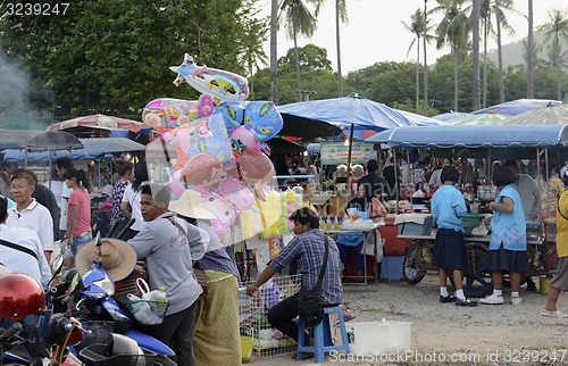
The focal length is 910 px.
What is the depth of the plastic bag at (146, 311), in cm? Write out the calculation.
Opposite edges: (127, 294), (156, 324)
Physical size ≈ 28.7 cm
Size in the image = √((156 − 127)² + (324 − 294)²) = 42 px
Distance from the camera = focal length × physical size / size in the image = 910 × 28.7 / 42 = 621.8 cm
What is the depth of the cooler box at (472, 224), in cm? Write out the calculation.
Opposite edges: (461, 218), (484, 218)
Physical size ≈ 30.8 cm
Size in the image = 484 − 461 = 23 px
Distance from the camera = focal length × physical size / size in the image = 910 × 30.8 / 23 = 1218.6 cm
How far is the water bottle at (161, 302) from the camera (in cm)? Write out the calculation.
Opposite edges: (162, 286), (160, 314)
Physical size ≈ 19.1 cm
Size in the image = √((162 − 160)² + (314 − 286)²) = 28 px
Distance from the camera = focal length × physical size / size in the image = 910 × 19.1 / 28 = 620.8 cm
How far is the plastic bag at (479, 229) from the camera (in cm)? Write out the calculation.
Opposite edges: (471, 231), (489, 230)
Physical size ≈ 23.9 cm
Size in the image = √((489 − 471)² + (231 − 230)²) = 18 px
Distance from the camera = focal length × physical size / size in the image = 910 × 23.9 / 18 = 1208.3 cm
